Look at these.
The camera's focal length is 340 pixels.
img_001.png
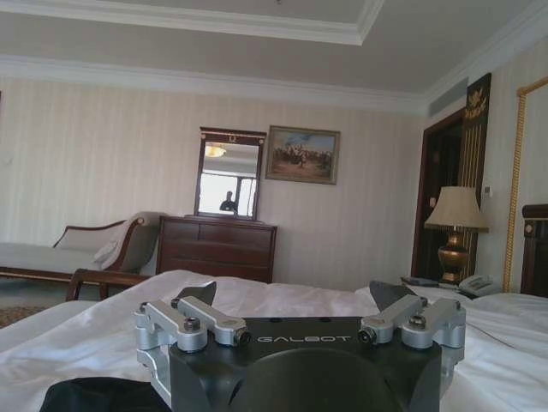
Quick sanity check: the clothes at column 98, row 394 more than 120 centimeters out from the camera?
no
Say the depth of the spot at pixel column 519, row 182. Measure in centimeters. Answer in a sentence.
The spot at pixel column 519, row 182 appears at a camera distance of 214 centimeters.
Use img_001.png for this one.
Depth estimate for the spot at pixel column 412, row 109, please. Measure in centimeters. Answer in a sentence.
The z-distance from the camera to the spot at pixel column 412, row 109 is 369 centimeters.
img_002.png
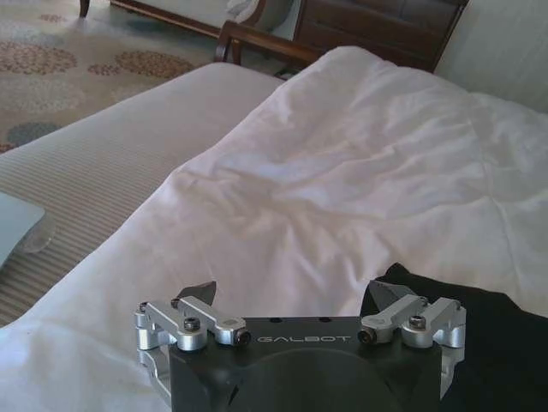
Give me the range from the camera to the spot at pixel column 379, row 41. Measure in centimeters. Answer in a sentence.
The distance between the lens and the spot at pixel column 379, row 41 is 248 centimeters.
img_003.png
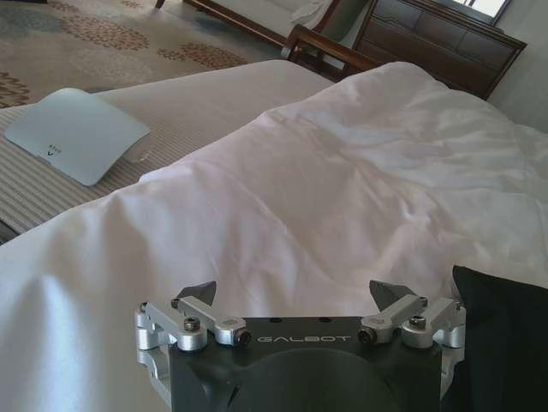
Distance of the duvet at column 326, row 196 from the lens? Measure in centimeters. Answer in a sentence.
The camera is separated from the duvet at column 326, row 196 by 40 centimeters.
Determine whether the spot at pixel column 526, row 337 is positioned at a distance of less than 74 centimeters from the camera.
yes
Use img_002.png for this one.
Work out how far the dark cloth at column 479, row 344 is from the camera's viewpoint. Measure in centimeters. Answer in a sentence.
The dark cloth at column 479, row 344 sits 31 centimeters from the camera.
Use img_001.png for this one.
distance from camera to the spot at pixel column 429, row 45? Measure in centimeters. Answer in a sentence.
Relative to the camera, the spot at pixel column 429, row 45 sits at a depth of 269 centimeters.
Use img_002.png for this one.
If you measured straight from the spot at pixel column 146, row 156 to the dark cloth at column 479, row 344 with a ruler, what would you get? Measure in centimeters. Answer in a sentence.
The spot at pixel column 146, row 156 and the dark cloth at column 479, row 344 are 71 centimeters apart.
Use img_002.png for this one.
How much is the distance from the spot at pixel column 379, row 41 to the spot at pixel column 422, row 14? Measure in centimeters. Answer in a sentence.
The distance separating the spot at pixel column 379, row 41 and the spot at pixel column 422, row 14 is roughly 31 centimeters.
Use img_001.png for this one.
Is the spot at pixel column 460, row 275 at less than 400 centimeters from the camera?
yes
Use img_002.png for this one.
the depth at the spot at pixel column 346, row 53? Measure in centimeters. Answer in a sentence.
The camera sees the spot at pixel column 346, row 53 at a depth of 117 centimeters.
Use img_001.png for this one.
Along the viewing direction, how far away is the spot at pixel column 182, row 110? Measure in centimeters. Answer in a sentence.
Looking through the camera, the spot at pixel column 182, row 110 is about 366 centimeters away.
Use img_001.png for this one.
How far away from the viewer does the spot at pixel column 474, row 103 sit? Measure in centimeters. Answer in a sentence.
From where the picture was taken, the spot at pixel column 474, row 103 is about 268 centimeters away.
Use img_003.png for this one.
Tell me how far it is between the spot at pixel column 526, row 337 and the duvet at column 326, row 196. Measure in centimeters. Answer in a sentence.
In the real scene, the spot at pixel column 526, row 337 and the duvet at column 326, row 196 are separated by 23 centimeters, point to point.
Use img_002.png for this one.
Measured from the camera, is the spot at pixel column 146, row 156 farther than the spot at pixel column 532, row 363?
yes
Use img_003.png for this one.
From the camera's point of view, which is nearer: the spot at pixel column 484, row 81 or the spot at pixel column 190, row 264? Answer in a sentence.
Between the spot at pixel column 484, row 81 and the spot at pixel column 190, row 264, the lens is nearest to the spot at pixel column 190, row 264.
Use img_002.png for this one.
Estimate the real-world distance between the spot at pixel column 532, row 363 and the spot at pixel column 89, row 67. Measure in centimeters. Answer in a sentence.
In the real scene, the spot at pixel column 532, row 363 and the spot at pixel column 89, row 67 are separated by 253 centimeters, point to point.
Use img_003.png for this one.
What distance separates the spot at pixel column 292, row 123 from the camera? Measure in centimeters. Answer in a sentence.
The estimated depth of the spot at pixel column 292, row 123 from the camera is 53 centimeters.
